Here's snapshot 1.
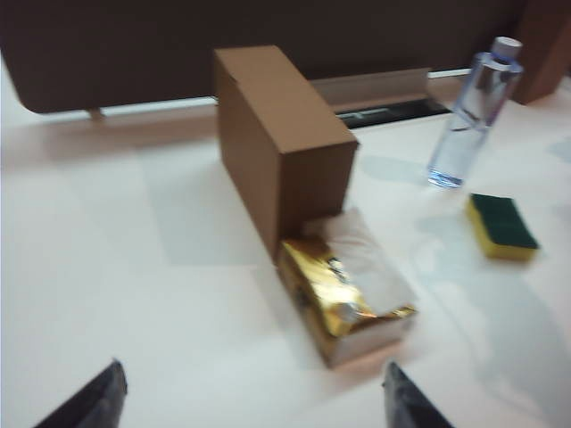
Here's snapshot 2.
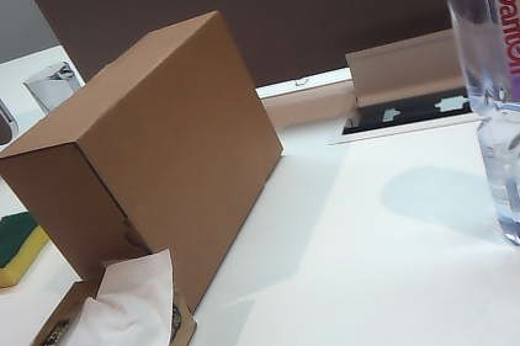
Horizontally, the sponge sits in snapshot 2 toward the left.
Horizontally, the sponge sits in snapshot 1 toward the right.
